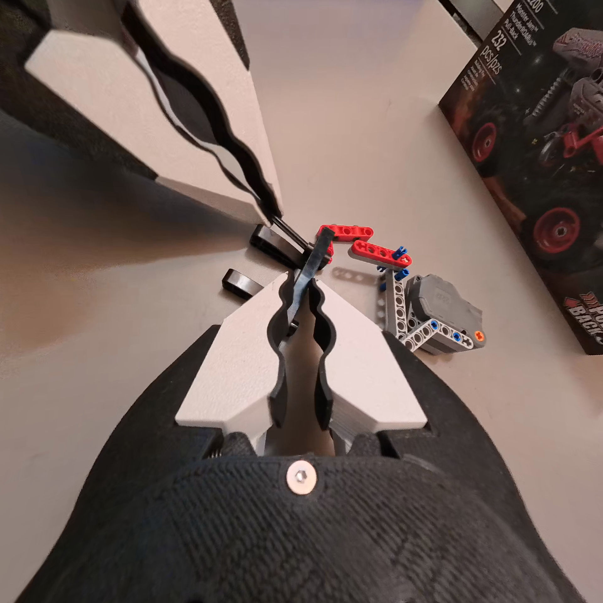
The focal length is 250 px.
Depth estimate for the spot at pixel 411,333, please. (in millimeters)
137

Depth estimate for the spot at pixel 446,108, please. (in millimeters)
245

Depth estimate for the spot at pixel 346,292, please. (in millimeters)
167

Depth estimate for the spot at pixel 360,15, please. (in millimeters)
264

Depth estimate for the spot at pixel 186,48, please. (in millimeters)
91

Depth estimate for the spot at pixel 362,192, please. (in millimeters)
196

